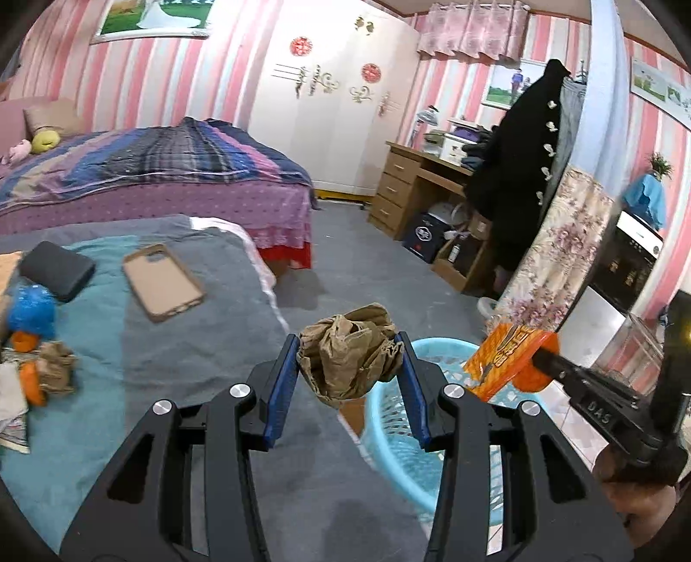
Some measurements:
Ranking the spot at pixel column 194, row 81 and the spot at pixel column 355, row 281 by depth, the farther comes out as the spot at pixel column 194, row 81.
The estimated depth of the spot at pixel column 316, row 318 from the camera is 107 cm.
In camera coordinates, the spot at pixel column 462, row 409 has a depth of 7 cm.
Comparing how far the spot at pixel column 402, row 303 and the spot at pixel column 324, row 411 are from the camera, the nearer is the spot at pixel column 324, row 411.
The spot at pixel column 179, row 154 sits 77 cm from the camera.
